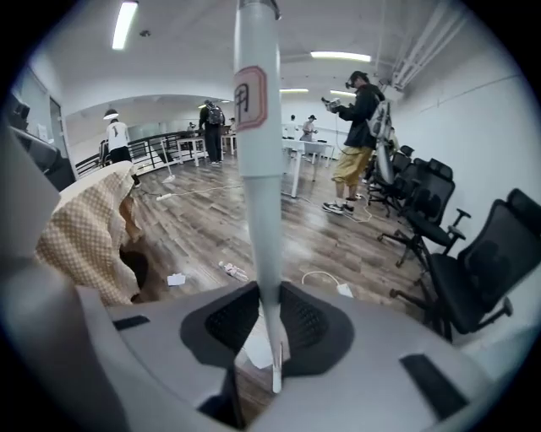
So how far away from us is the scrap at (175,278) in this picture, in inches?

28.2 inches

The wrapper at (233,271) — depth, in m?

0.778 meters

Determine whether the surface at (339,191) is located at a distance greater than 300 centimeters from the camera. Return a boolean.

False

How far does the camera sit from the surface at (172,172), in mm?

2599 millimeters

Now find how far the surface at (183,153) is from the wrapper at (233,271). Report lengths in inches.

180.6 inches

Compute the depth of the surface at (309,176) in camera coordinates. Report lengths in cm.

274.0 centimeters

